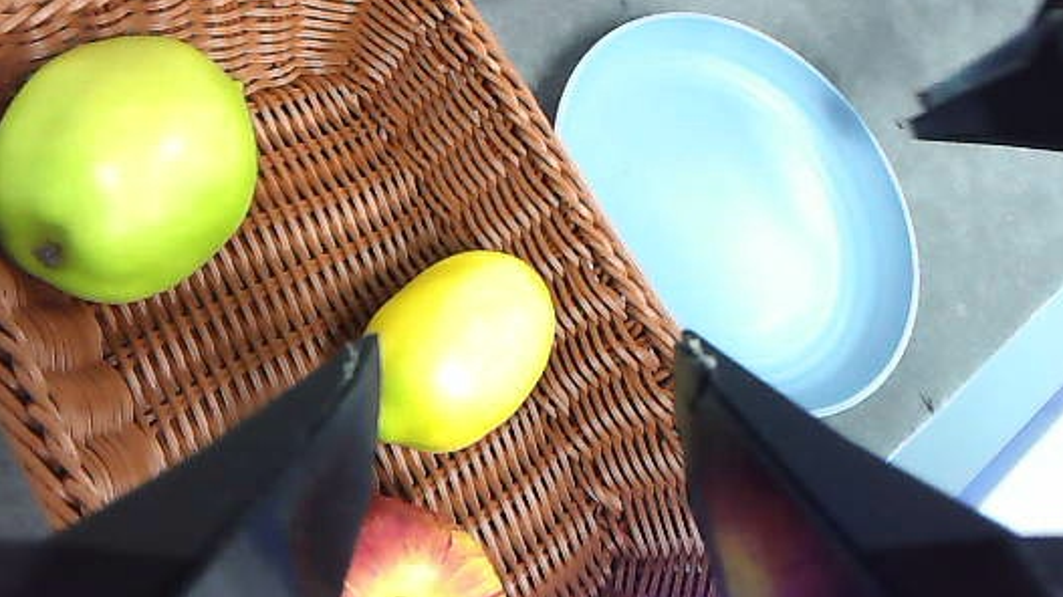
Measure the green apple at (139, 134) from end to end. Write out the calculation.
True size ≈ 7.9 cm
Endpoints: (63, 289), (185, 43)
Size in pixels = √((185 − 63)² + (289 − 43)²) = 275 px
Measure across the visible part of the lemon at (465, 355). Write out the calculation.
True size ≈ 6.1 cm
Endpoints: (454, 255), (475, 443)
Size in pixels = √((475 − 454)² + (443 − 255)²) = 189 px
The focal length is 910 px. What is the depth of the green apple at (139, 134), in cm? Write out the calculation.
Distance = focal length × true size ÷ size in pixels = 910 × 7.9 ÷ 275 = 26.1 cm
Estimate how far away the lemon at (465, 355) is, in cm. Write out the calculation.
Distance = focal length × true size ÷ size in pixels = 910 × 6.1 ÷ 189 = 29.4 cm
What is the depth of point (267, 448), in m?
0.10
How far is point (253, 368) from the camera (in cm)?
31.1
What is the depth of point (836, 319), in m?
0.45
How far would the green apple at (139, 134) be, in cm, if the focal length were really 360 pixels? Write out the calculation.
Distance = focal length × true size ÷ size in pixels = 360 × 7.9 ÷ 275 = 10.3 cm
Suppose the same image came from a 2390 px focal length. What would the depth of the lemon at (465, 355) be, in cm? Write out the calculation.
Distance = focal length × true size ÷ size in pixels = 2390 × 6.1 ÷ 189 = 77.1 cm
